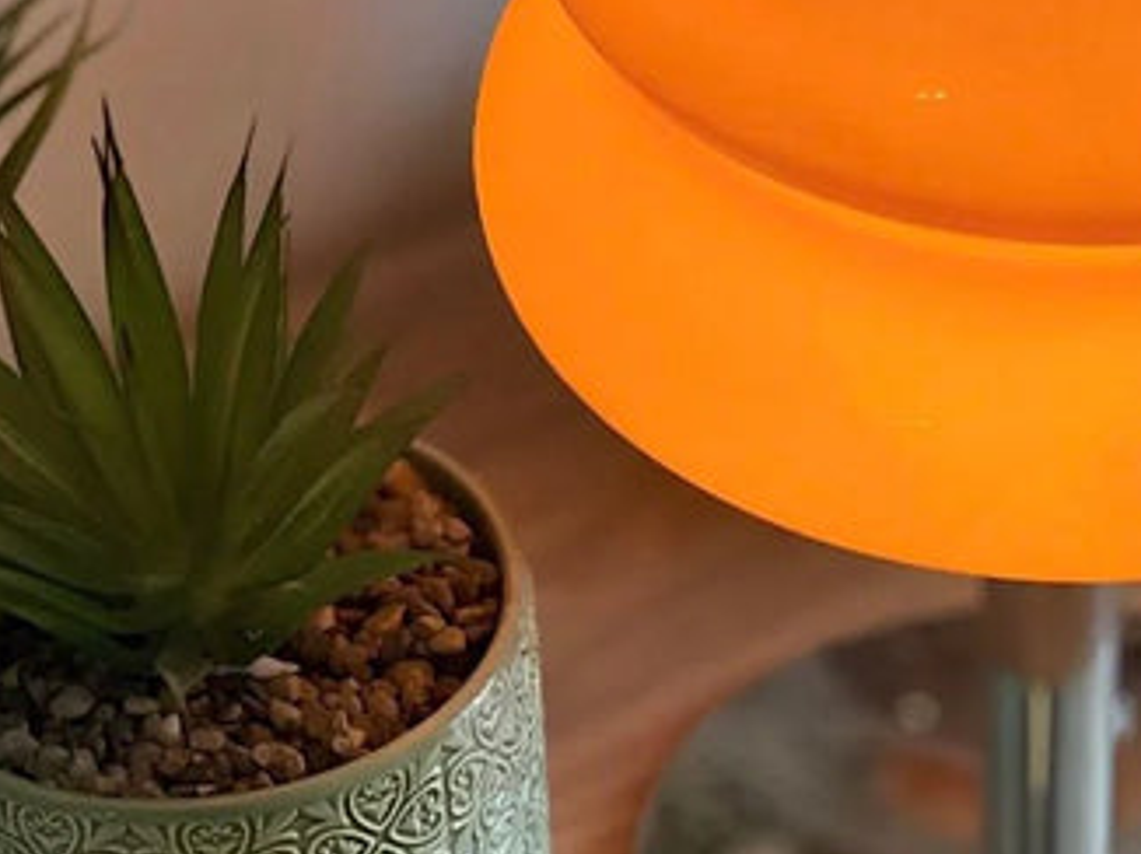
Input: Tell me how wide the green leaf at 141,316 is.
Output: around 12 millimetres
